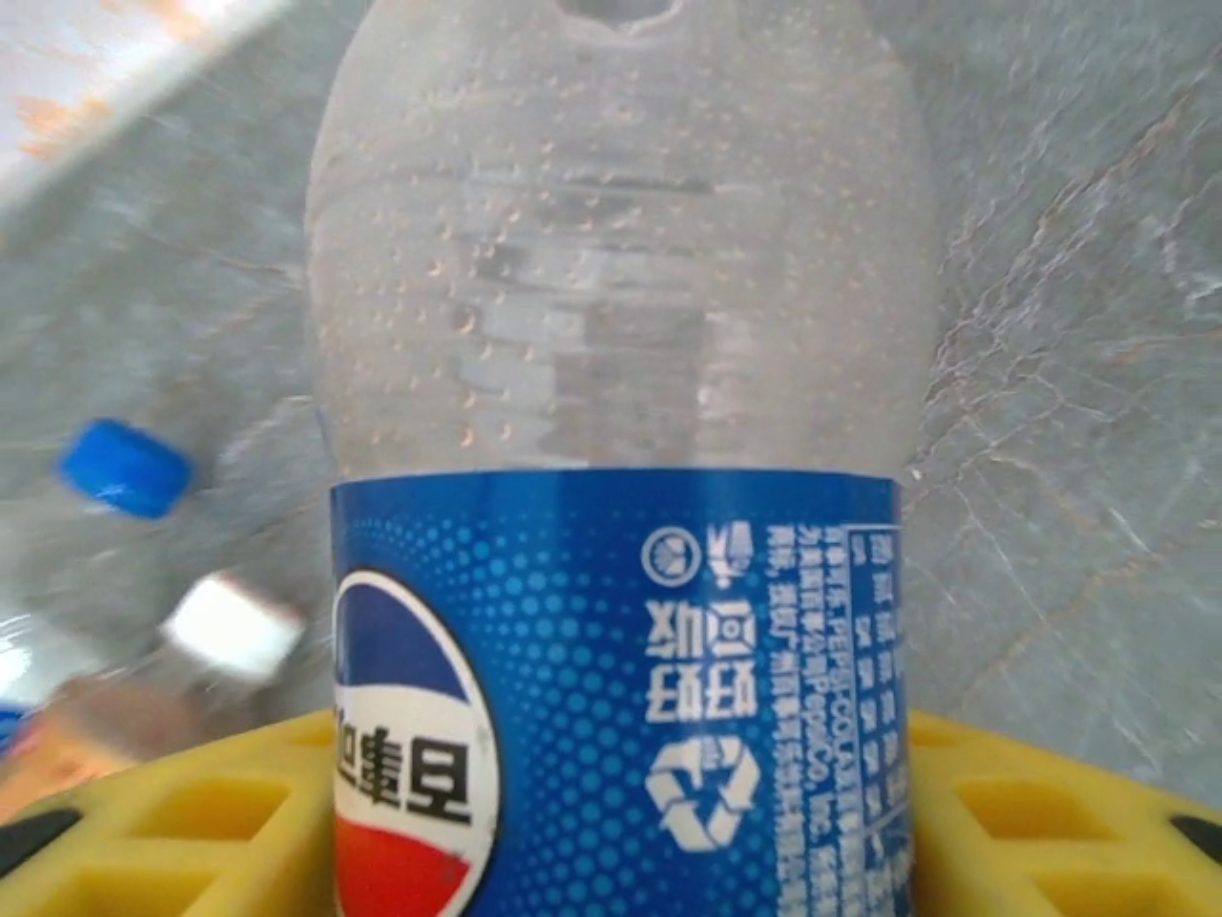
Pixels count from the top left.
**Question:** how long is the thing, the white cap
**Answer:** 3.0 cm

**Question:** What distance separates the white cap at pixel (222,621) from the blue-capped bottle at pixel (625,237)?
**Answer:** 17.1 cm

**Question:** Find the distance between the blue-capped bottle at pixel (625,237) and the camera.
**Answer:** 6.5 cm

